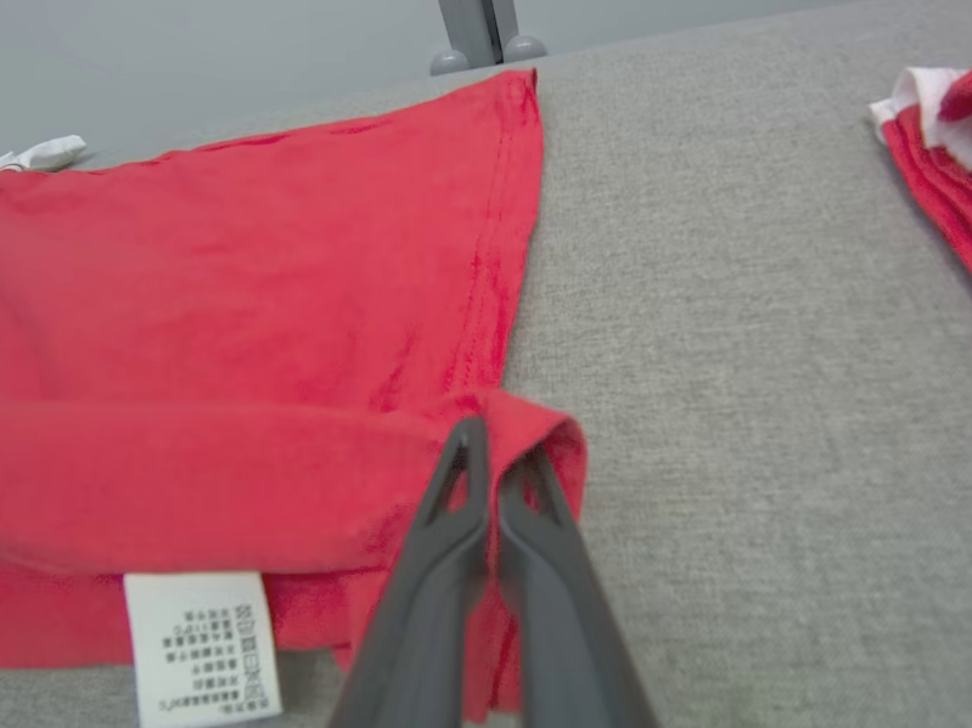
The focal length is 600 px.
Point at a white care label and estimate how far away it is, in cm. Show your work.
Location: (202, 648)
Edges: (195, 574), (212, 726)
Apparent span = √((212 − 195)² + (726 − 574)²) = 153 px
Actual span ≈ 2.9 cm
Depth = focal length × actual span ÷ apparent span = 600 × 2.9 ÷ 153 = 11.4 cm
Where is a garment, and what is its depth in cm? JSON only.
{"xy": [90, 338], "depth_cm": 19.8}
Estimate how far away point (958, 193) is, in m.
0.158
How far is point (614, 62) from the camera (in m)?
0.260
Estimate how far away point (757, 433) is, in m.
0.137
